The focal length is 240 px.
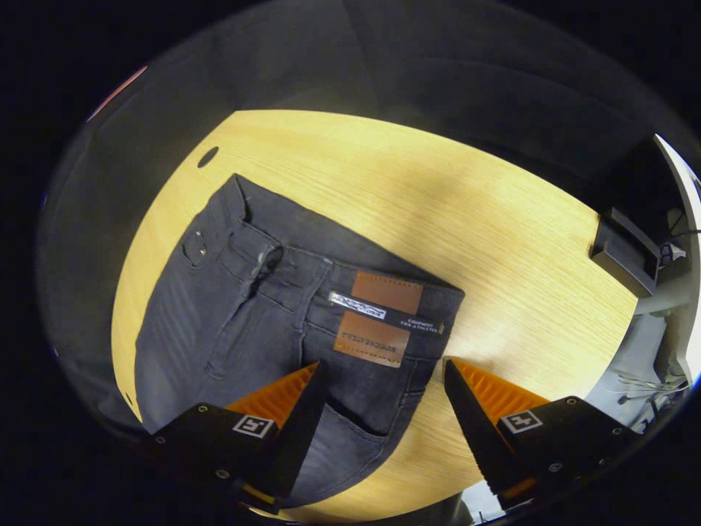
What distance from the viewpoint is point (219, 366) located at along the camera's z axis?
0.173 meters

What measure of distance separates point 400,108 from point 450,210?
563 mm

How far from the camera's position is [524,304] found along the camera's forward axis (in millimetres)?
129

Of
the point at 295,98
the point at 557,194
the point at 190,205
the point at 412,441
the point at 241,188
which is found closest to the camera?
the point at 412,441

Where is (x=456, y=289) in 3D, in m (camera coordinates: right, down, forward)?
(0.073, 0.021, 0.149)

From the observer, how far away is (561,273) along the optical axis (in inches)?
4.89

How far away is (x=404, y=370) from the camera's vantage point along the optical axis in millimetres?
136

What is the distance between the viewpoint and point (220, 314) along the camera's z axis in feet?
0.625

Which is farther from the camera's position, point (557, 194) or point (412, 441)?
point (557, 194)

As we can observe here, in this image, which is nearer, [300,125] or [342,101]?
[300,125]

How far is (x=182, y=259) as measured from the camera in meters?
0.245

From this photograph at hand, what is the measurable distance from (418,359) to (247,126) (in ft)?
1.501

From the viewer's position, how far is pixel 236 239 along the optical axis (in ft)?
0.699

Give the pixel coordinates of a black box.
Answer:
(624, 252)

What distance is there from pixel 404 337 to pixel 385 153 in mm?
188

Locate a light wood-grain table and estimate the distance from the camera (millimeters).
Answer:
(494,241), 150 millimeters

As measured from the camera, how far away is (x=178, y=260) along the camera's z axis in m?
0.250

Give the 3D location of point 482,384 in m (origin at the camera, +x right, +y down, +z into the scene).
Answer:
(0.068, 0.074, 0.094)

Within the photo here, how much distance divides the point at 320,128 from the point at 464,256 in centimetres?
24.8
